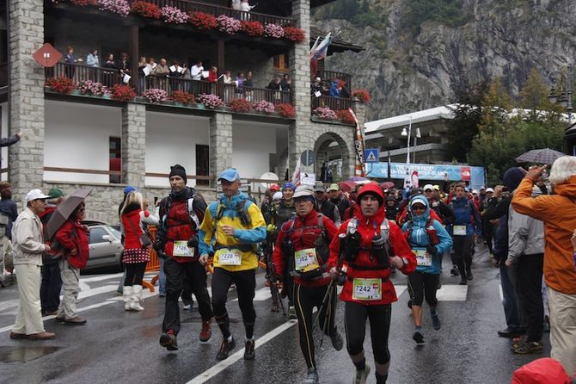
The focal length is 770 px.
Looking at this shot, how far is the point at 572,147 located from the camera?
1477 cm

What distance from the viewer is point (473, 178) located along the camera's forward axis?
40531 mm

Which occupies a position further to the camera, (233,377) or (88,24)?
(88,24)

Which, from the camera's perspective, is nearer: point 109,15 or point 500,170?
point 109,15

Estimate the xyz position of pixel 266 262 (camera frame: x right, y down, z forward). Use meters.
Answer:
(-0.37, 1.17, 12.82)

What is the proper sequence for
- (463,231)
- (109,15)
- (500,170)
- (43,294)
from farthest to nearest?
(500,170)
(109,15)
(463,231)
(43,294)

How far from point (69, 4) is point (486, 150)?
31.7m

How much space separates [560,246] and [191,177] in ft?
82.7

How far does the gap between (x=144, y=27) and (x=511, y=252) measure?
78.9 ft

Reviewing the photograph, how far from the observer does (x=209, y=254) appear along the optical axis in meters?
8.37

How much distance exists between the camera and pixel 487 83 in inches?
2424

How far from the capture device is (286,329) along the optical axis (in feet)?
32.6

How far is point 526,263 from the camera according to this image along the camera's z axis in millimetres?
8273

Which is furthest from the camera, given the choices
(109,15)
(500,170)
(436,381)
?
(500,170)

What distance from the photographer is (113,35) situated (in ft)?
100

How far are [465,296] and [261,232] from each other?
6.14 meters

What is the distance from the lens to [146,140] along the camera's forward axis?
3112cm

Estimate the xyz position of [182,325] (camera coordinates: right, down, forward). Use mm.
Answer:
(-1419, 1802, 10359)

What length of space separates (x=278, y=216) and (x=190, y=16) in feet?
66.0

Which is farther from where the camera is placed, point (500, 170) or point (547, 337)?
point (500, 170)

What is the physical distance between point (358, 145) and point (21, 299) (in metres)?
26.0

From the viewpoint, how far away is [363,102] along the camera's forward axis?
3506 cm

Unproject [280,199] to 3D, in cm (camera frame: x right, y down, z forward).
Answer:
(-11, 11, 1156)
